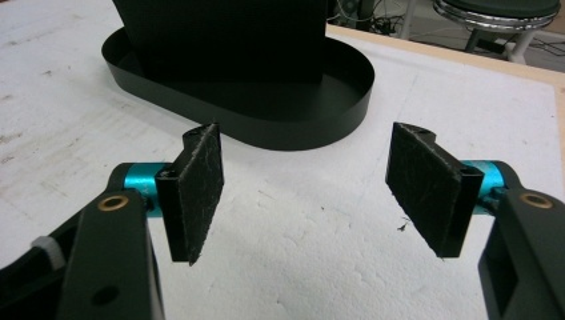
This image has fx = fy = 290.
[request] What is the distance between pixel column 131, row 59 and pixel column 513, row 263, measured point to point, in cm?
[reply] Somewhere around 38.3 cm.
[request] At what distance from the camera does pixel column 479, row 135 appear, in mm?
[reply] It's roughly 242 mm from the lens.
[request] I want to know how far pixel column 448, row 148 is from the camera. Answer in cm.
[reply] I'd say 23.1 cm.
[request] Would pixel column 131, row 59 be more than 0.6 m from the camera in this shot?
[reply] No
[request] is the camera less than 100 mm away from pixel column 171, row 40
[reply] No
